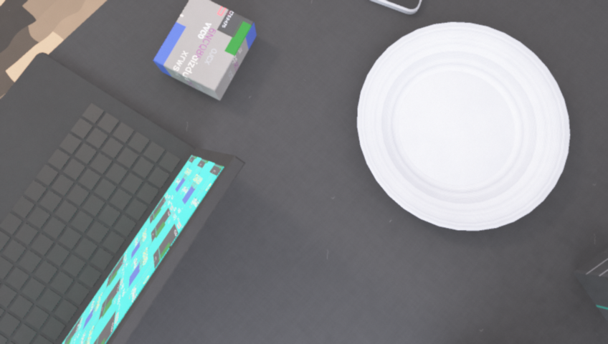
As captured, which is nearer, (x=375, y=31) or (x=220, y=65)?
(x=220, y=65)

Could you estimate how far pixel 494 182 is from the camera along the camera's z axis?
41.7 cm

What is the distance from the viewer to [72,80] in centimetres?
41.4

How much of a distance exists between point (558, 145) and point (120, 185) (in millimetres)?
451

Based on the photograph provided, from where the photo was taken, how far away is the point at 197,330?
15.43 inches

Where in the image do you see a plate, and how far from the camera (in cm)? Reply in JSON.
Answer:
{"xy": [463, 126], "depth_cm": 42.7}

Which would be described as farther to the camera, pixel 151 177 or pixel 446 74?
pixel 446 74

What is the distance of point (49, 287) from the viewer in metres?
0.382

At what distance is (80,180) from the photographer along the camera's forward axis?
0.398 metres

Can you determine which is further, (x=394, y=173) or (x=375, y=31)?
(x=375, y=31)

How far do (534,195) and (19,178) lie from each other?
1.702 ft

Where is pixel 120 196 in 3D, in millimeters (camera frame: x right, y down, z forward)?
(-184, 25, 396)

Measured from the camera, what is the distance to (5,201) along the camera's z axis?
393mm

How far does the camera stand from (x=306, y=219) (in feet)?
1.350

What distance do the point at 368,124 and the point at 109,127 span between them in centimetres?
26.6

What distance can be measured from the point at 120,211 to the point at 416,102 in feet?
1.075

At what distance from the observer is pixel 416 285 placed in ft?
1.328

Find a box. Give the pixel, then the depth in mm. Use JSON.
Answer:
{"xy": [206, 46], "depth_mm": 404}

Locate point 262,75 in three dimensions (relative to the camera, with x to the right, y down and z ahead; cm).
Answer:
(-4.5, -10.5, 43.3)
